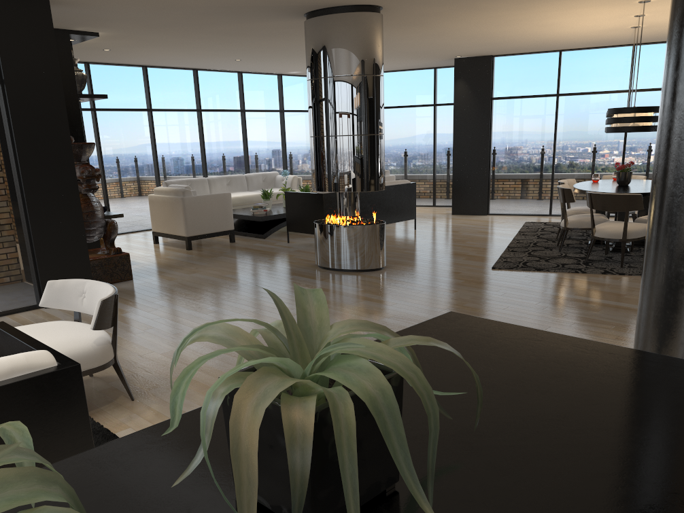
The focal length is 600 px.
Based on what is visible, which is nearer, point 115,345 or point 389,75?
point 115,345

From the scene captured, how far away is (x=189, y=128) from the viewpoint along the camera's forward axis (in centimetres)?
1119

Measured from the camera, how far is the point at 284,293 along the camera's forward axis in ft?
19.5

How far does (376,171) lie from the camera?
6.60 m

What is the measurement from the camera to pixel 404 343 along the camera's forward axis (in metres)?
0.65

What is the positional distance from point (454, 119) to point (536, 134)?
1.45 metres

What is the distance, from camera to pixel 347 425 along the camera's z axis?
1.77 feet

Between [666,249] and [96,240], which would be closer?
[666,249]

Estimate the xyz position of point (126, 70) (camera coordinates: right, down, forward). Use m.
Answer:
(-3.56, -3.06, 10.27)

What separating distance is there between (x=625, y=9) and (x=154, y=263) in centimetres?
629

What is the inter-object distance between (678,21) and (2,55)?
527cm

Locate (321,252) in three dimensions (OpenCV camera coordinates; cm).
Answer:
(-23, -4, 697)

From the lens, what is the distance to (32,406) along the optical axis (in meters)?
1.95

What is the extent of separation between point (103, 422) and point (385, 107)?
34.7ft

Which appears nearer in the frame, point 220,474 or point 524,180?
point 220,474

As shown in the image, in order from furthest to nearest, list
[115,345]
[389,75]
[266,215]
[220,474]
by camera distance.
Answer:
[389,75], [266,215], [115,345], [220,474]

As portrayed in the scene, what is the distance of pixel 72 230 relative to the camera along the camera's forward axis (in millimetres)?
5817

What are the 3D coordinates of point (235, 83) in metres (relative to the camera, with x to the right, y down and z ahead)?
(-2.03, -3.28, 11.80)

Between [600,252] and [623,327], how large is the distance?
2.99m

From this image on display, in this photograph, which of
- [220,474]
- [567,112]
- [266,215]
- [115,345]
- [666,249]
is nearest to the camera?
[220,474]

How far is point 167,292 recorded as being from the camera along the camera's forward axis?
6.16 meters

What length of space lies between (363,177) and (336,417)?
20.1ft

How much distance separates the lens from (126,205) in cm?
1045
